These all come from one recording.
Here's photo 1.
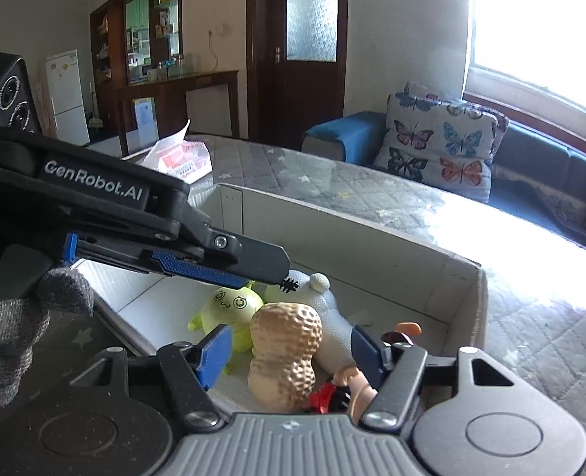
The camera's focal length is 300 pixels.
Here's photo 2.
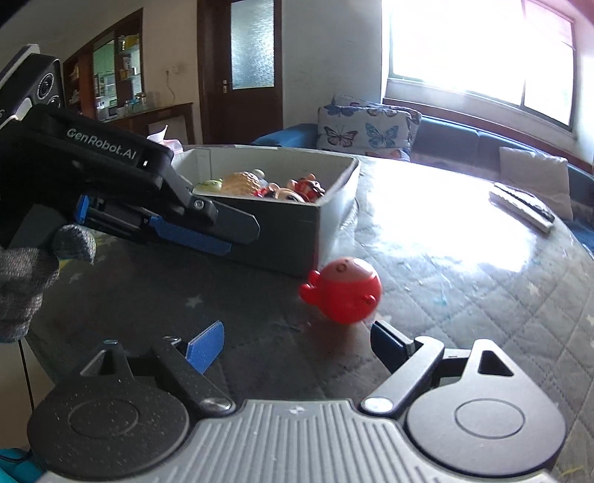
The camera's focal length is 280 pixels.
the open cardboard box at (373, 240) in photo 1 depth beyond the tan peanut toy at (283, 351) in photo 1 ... 3.5 inches
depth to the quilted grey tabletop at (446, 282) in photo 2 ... 9.5 inches
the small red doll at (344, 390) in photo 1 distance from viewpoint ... 5.4 inches
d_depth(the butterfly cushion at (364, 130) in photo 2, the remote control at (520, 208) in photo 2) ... 44.7 inches
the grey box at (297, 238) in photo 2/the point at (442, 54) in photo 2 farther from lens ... the point at (442, 54) in photo 2
